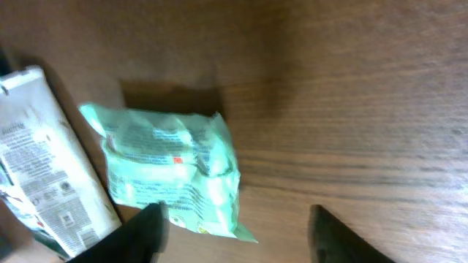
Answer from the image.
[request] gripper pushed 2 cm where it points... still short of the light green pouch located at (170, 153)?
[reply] yes
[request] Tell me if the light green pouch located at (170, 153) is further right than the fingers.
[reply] no
